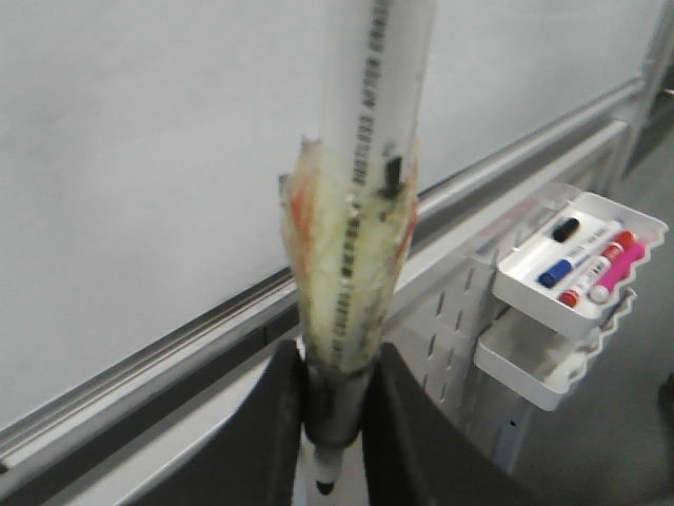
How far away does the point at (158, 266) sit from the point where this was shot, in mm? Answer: 161
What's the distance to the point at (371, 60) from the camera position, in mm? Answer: 69
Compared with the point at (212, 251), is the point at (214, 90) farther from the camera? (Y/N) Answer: N
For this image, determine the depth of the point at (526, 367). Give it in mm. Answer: 471
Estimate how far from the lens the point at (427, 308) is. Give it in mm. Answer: 356
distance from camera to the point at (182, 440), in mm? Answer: 204
